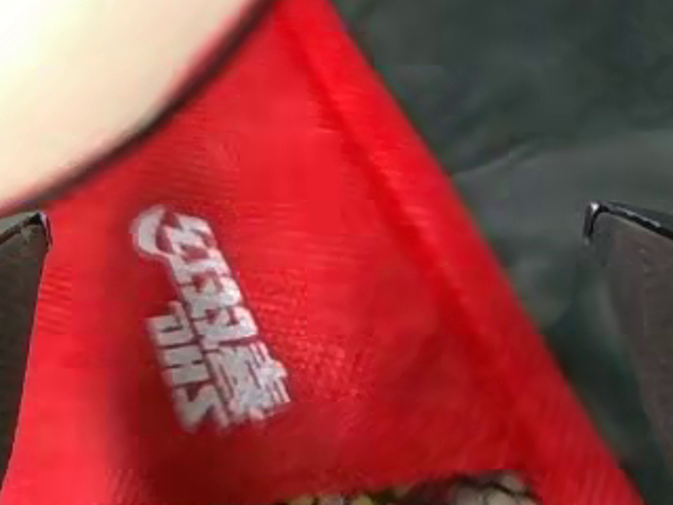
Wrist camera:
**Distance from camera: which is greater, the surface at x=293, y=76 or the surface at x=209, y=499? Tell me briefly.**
Farther: the surface at x=293, y=76

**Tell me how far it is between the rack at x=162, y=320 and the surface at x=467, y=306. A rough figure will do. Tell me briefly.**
I can't spot any rack.

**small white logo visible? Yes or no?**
Yes.

